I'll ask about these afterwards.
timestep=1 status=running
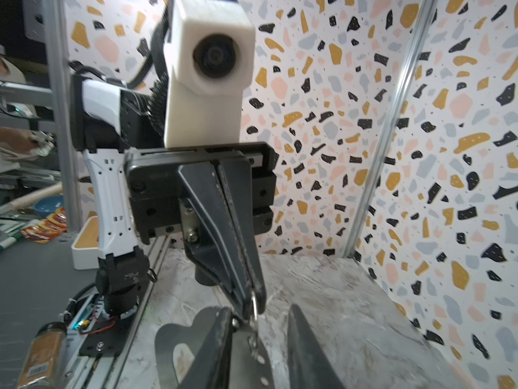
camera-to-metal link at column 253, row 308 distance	3.6 in
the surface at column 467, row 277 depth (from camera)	20.8 in
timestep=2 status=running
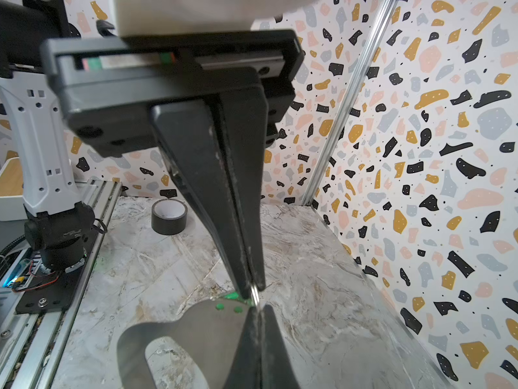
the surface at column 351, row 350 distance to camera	18.5 in
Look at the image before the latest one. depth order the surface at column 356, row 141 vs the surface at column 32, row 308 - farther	the surface at column 356, row 141
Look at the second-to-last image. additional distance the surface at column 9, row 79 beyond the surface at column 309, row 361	24.9 in
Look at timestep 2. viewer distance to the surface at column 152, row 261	20.0 in
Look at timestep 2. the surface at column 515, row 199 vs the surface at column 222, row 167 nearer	the surface at column 222, row 167
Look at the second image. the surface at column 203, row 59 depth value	3.3 in
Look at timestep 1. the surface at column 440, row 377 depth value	19.3 in
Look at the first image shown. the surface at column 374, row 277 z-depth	31.8 in
